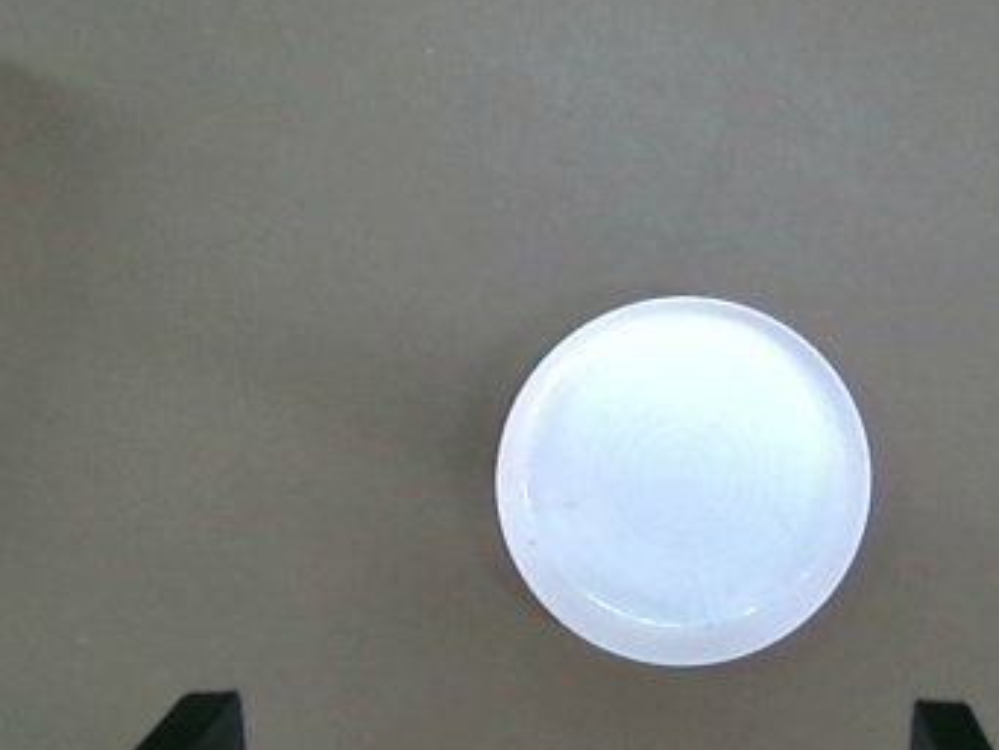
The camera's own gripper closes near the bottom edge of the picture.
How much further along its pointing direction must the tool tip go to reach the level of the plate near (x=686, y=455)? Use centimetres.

40.2 cm.

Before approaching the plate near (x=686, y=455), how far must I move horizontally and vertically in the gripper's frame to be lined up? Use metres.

Right by 0.026 m, down by 0.057 m.

